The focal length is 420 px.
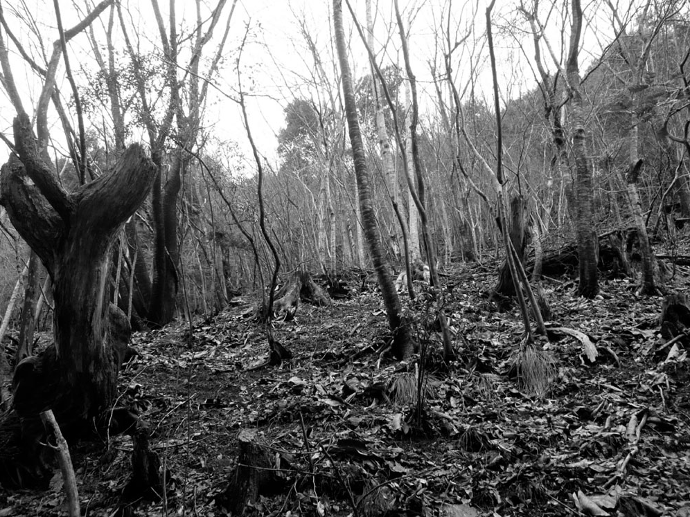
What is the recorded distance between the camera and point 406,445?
395 cm

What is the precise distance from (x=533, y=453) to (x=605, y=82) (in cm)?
1623

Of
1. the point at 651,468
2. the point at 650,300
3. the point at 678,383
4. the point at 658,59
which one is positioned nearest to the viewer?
the point at 651,468

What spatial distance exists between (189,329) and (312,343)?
282cm

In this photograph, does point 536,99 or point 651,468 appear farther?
point 536,99

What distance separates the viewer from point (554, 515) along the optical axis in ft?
9.53

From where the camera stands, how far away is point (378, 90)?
14.9 m

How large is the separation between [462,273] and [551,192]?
8.96m

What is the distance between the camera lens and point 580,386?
450 cm

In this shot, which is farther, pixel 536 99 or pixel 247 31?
pixel 536 99

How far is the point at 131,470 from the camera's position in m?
3.94

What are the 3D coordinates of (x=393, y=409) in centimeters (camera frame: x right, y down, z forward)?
(52, 164, 454)

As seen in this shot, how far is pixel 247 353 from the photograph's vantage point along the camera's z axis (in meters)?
7.30

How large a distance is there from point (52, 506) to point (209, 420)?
1.64 metres

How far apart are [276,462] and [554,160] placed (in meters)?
11.9

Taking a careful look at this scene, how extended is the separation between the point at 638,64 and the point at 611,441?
25.6ft

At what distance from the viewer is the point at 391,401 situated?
4.65 metres

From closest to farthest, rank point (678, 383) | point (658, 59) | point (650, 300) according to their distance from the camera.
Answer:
point (678, 383), point (650, 300), point (658, 59)

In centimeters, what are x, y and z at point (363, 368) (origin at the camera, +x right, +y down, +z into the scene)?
(25, 150, 570)

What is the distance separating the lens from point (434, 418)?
4.22 m

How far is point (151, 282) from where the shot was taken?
36.9ft

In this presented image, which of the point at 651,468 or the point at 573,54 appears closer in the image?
the point at 651,468

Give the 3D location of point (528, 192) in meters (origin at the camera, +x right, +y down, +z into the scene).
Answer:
(7.07, -2.53, 16.08)
